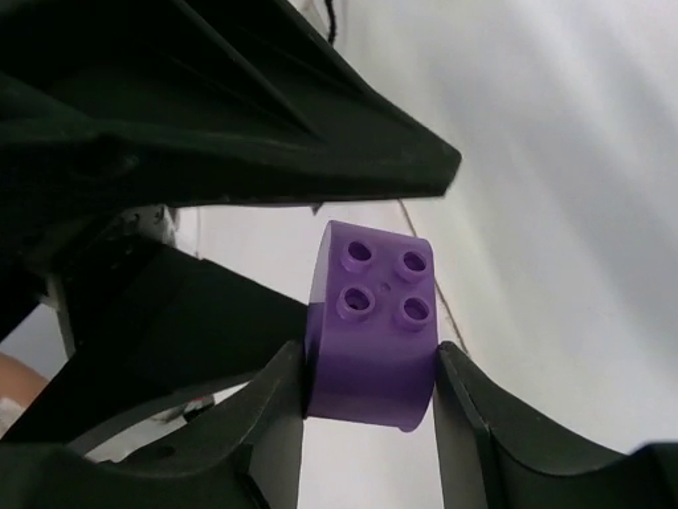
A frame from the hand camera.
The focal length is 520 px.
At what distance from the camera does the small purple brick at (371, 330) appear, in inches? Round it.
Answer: 5in.
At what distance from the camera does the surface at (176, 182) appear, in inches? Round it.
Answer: 4in.
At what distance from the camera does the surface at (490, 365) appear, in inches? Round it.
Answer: 15in.
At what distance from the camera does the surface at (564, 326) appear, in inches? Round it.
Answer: 13in.
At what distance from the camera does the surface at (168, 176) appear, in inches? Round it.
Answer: 4in.
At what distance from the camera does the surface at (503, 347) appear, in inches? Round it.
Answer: 15in.
